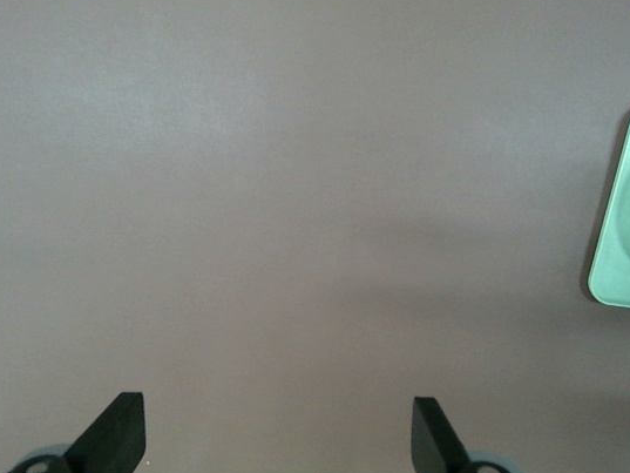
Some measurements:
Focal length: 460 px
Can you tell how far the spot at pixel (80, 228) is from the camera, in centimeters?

58.5 centimeters

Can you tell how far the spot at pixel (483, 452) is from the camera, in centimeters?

65.3 centimeters

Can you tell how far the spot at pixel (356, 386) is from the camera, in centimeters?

63.1 centimeters

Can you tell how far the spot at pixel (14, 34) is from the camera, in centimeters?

54.6 centimeters

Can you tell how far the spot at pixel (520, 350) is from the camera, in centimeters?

63.0 centimeters

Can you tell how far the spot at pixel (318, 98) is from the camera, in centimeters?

56.9 centimeters

